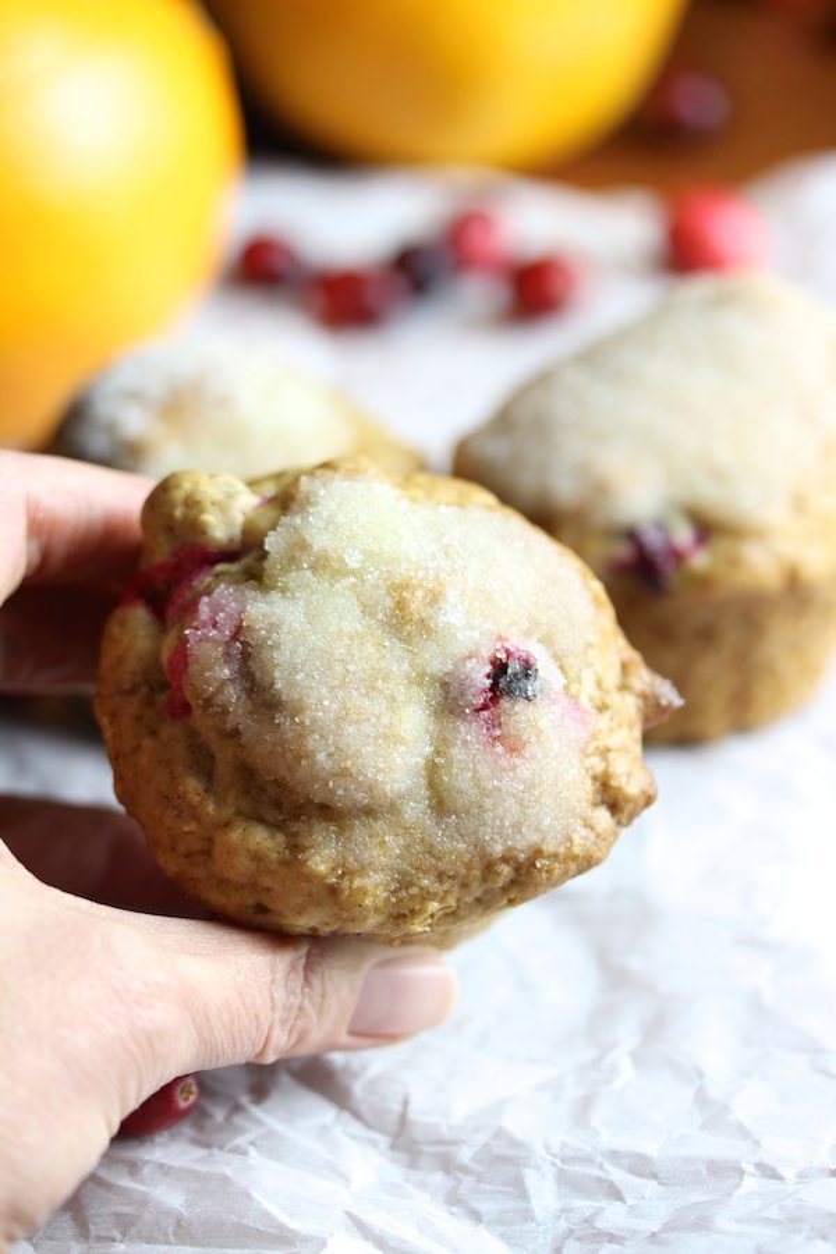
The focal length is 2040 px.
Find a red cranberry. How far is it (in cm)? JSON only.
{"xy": [173, 580], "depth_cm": 24.4}
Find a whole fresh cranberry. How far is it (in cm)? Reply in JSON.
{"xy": [357, 296], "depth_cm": 41.0}
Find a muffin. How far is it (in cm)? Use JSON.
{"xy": [368, 701], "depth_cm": 22.6}
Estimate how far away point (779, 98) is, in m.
0.484
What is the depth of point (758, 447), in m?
0.296
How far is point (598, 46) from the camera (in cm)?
43.2
